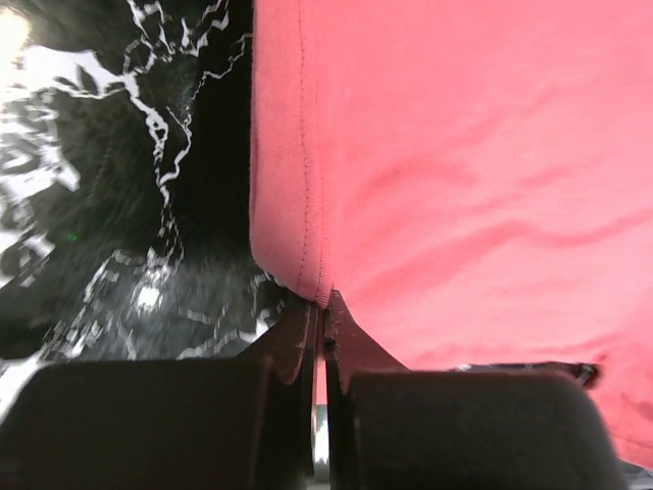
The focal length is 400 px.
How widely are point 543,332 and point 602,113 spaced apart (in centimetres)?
14.4

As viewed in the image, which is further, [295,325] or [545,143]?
[545,143]

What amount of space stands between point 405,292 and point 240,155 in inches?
4.33

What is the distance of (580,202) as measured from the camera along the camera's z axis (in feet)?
0.77

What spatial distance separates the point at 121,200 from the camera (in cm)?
13.8

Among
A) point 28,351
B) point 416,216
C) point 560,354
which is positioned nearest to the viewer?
point 28,351

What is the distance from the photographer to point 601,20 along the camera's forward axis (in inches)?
7.39

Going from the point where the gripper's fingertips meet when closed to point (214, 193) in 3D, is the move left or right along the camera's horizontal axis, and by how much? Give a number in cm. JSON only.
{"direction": "left", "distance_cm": 4.1}

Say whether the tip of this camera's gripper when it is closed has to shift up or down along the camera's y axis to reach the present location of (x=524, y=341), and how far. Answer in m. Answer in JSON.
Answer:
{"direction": "down", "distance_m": 0.043}

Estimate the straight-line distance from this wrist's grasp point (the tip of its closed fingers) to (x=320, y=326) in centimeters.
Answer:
4.0

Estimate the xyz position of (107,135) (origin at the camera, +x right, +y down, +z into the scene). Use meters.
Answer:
(-0.072, -0.037, 0.129)

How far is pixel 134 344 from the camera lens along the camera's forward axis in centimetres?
16.2

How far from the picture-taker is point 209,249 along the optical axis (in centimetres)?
16.0

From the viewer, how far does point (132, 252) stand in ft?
0.48

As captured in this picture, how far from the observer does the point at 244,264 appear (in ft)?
0.56

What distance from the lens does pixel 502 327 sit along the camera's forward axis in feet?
0.83

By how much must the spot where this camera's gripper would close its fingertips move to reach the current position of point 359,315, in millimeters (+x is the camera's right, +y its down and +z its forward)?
(18, 15, 53)

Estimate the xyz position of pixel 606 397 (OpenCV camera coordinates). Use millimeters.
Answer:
(239, 128, 337)

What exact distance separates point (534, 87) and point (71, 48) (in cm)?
19.0

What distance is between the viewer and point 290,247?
0.415ft

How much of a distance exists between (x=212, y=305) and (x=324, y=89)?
0.10m

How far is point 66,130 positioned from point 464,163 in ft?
0.54

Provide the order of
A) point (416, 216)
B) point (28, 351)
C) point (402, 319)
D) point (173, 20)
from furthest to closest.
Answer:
point (402, 319) → point (416, 216) → point (28, 351) → point (173, 20)

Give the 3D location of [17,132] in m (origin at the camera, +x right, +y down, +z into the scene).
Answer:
(-0.093, -0.035, 0.118)

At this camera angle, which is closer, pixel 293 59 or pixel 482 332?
pixel 293 59

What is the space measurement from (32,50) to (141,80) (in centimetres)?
2.8

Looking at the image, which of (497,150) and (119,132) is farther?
(497,150)
